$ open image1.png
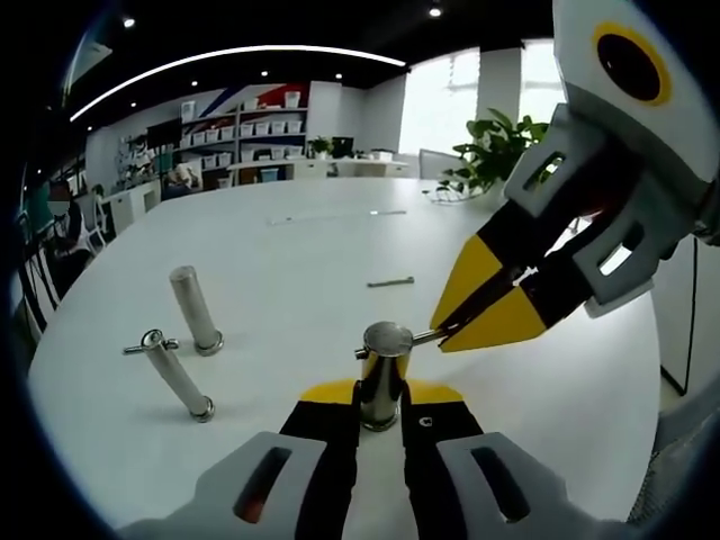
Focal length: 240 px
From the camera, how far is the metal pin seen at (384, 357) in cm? Roughly 8.6 centimeters
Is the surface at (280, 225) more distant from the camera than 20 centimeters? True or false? True
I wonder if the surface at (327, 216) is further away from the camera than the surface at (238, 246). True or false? True
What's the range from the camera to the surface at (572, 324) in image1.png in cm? Roughly 20.3 centimeters
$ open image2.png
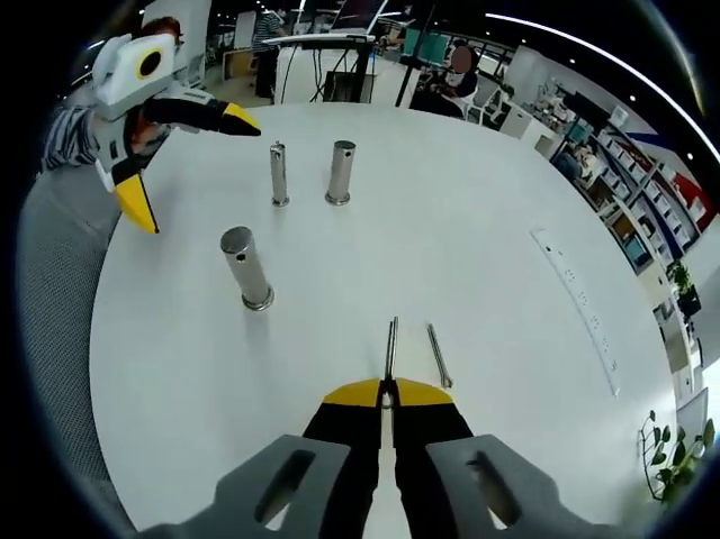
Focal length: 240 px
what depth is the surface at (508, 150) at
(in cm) Roughly 53.9 centimeters
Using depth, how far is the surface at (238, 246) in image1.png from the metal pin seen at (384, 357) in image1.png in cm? Roughly 30.5 centimeters
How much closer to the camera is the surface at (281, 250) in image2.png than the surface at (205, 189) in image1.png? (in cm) 352.5 centimeters
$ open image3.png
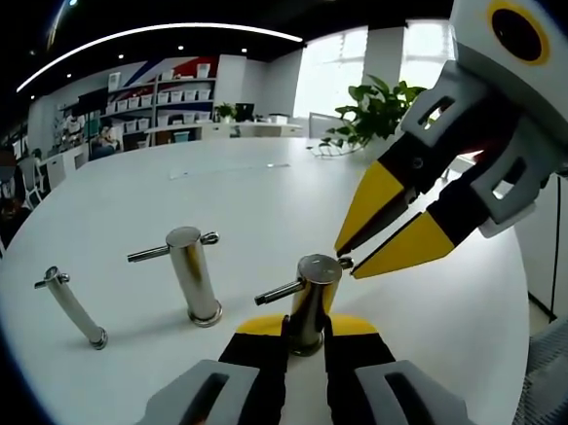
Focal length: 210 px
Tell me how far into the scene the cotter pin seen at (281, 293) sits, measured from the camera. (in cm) Roughly 8.0 centimeters
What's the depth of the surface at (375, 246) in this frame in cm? Roughly 21.8 centimeters
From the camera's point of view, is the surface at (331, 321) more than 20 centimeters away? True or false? False
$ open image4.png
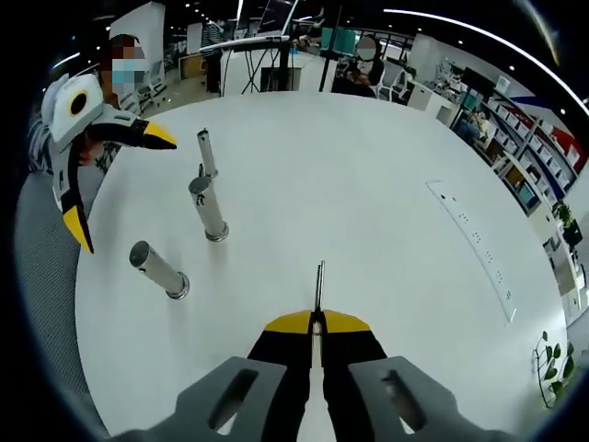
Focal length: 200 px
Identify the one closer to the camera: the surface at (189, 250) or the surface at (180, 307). The surface at (180, 307)
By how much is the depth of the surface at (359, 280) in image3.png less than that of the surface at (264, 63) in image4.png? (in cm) 122.2 centimeters
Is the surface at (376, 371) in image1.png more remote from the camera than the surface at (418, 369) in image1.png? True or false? False
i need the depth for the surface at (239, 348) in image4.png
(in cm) Roughly 12.6 centimeters
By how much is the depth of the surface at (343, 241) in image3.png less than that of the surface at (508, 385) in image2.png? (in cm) 7.0 centimeters
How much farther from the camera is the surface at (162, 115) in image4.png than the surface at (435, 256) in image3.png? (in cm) 28.1 centimeters
